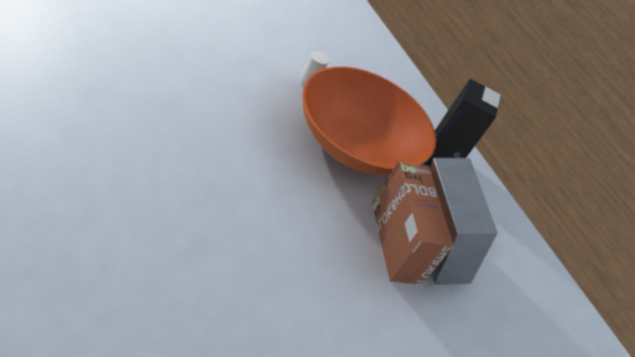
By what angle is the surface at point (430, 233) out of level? 0°
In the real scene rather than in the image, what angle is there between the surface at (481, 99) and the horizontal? 0°
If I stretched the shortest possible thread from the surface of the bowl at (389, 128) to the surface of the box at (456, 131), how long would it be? 4 millimetres
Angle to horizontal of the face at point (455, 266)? 90°
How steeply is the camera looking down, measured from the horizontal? 42°
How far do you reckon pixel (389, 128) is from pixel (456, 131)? 83 millimetres
